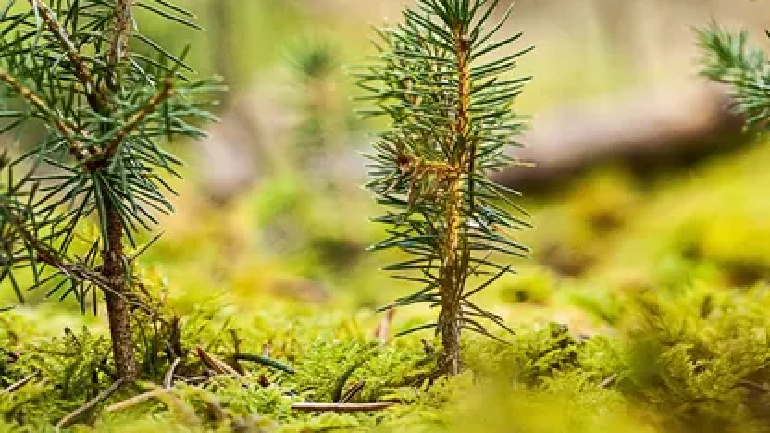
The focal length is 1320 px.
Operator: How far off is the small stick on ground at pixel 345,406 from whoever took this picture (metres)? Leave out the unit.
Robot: 0.440
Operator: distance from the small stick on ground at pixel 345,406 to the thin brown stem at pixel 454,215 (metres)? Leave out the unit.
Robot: 0.077
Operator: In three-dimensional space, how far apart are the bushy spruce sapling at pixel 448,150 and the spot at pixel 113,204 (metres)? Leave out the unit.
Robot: 0.114
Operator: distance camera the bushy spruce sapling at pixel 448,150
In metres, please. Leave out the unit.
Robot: 0.462
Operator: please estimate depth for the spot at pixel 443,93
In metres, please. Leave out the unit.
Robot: 0.468
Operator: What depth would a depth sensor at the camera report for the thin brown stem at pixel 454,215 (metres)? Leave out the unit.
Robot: 0.467
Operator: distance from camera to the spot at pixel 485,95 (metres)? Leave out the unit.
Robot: 0.464
